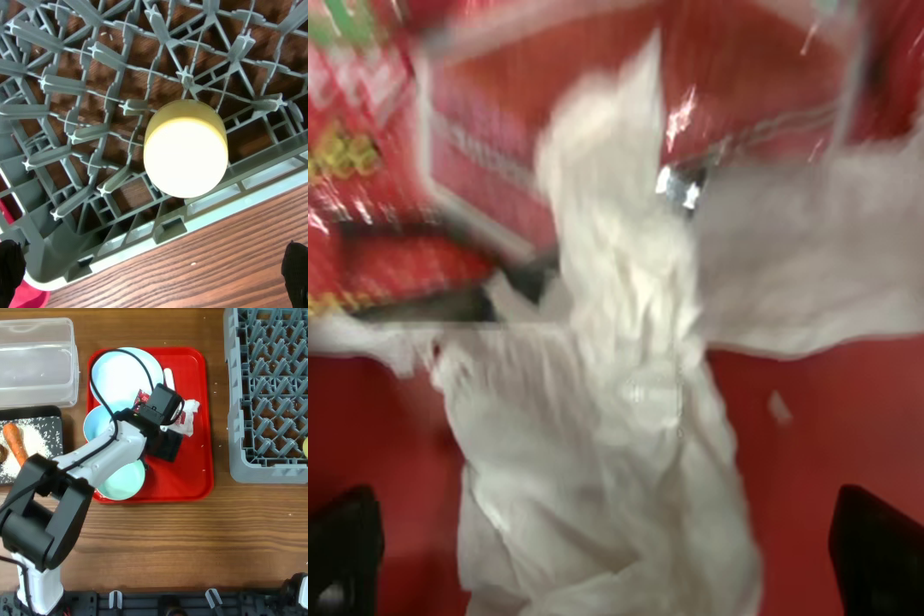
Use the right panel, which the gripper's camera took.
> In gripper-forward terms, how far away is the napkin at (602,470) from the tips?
Approx. 0.007 meters
